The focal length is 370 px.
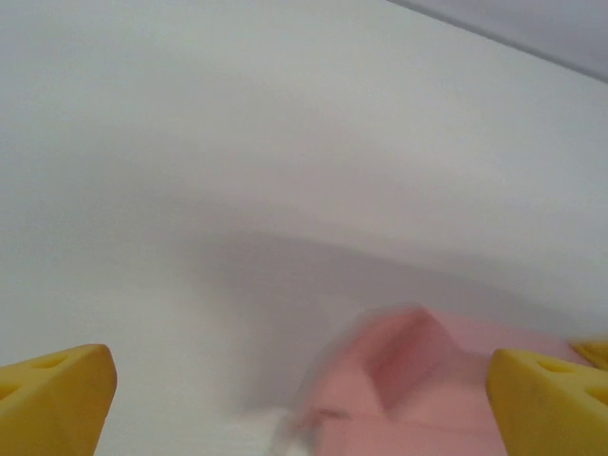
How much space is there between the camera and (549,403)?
0.237 ft

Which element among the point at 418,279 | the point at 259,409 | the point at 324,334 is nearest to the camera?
the point at 259,409

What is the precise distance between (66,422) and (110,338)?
6.48 inches

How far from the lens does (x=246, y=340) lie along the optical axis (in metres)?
0.25

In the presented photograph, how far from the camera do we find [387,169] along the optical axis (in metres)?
0.34

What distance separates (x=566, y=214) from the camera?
389 mm

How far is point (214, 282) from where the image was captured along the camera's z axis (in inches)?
9.98

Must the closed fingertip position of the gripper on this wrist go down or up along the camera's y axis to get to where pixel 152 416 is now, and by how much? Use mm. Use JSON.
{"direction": "down", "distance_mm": 74}

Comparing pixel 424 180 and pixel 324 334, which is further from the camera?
pixel 424 180

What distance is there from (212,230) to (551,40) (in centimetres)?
54.1

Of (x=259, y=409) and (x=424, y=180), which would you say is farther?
(x=424, y=180)

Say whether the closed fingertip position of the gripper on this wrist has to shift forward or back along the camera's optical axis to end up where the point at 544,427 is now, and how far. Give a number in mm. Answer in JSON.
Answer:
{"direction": "back", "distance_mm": 19}

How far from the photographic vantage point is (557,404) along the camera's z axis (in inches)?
2.78

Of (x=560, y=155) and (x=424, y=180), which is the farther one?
(x=560, y=155)

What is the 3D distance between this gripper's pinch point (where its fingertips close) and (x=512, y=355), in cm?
4.8

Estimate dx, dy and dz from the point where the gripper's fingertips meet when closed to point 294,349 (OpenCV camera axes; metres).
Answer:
(-0.006, 0.048, 0.161)

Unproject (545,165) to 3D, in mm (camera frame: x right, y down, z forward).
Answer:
(270, -69, 407)

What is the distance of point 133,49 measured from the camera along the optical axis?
29.9 cm

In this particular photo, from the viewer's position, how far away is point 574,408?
0.07 metres

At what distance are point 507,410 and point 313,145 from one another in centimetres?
26.2

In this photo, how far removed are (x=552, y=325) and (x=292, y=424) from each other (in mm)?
252

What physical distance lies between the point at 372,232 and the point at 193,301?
151 millimetres

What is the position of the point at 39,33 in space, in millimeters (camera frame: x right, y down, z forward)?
(-197, -147, 279)

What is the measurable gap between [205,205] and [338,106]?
0.524 ft

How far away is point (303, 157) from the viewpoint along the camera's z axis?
31.2 centimetres

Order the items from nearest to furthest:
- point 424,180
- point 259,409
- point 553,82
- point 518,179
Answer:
point 259,409
point 424,180
point 518,179
point 553,82

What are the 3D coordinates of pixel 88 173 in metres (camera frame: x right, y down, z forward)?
(-0.146, -0.038, 0.254)
